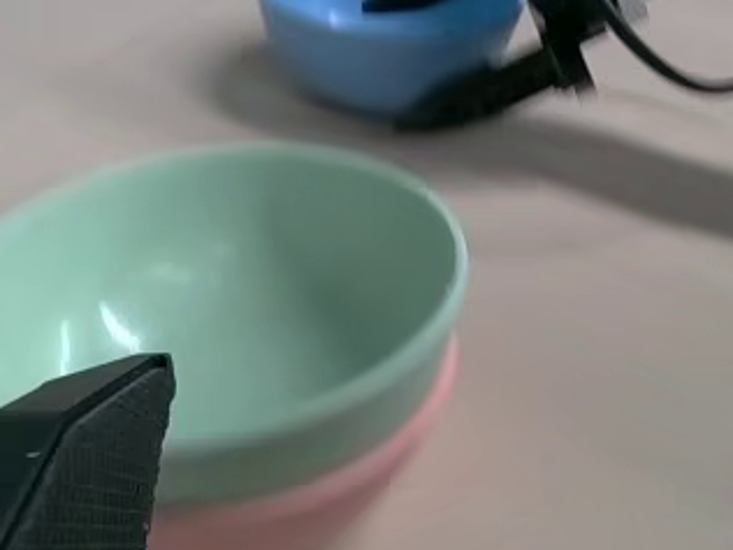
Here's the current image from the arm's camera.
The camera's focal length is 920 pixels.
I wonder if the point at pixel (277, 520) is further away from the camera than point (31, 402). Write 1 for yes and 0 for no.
1

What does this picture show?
A blurry close-up shows stacked bowls and a blue container on a pale surface, with black gripper parts in view.

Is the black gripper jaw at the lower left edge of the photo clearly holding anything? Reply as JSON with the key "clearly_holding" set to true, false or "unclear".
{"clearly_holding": "unclear"}

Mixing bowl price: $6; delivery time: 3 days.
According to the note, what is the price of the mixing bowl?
The mixing bowl costs $6.

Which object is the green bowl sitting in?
The green bowl is sitting in a pink bowl.

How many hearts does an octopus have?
An octopus has three hearts.

